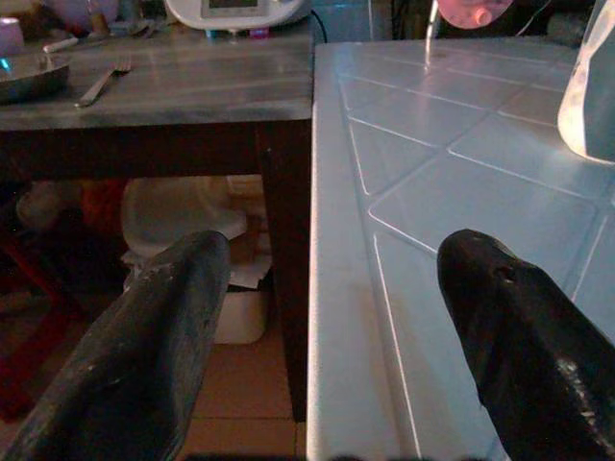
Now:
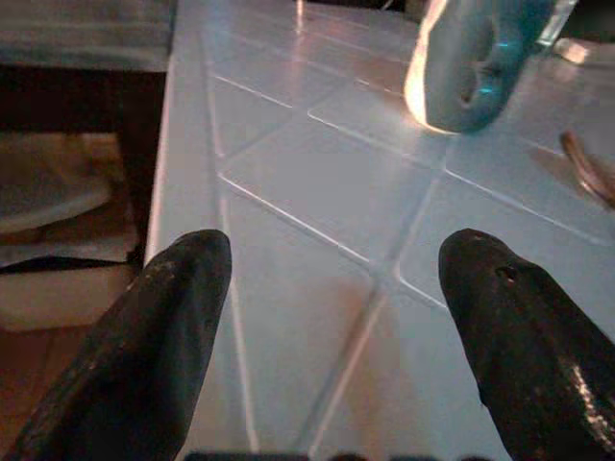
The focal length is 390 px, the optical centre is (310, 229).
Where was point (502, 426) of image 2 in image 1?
on the gripper
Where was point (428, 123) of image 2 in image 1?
[589, 154]
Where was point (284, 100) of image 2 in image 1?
[424, 138]
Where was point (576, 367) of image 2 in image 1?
on the gripper
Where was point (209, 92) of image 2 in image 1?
[350, 135]
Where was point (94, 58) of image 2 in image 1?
[248, 111]
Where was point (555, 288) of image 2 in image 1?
on the gripper
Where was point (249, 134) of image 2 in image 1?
[392, 174]
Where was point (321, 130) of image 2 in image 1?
[465, 166]
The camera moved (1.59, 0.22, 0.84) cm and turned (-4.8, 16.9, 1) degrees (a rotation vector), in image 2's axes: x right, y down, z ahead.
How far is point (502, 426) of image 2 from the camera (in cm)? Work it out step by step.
In image 1: it moves with the camera, so can't triangulate
Depth ≈ 7.3 cm
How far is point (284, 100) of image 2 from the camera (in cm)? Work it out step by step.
In image 1: (424, 138)
Lens distortion: small
With the camera's turn undone = (424, 138) rotated by (4.8, -16.9, -1) degrees = (305, 106)
Disparity in x = 305 − 284 = 21 px
Pixels from centre = 305 − 310 = -5 px
Depth = (focal length × move right − pixels from centre × move ahead) ÷ disparity = (390 × 1.59 − (-5) × 0.84) ÷ 21 = (620.1 − (-4.2)) ÷ 21 = 624.3 ÷ 21 = 29.7 cm
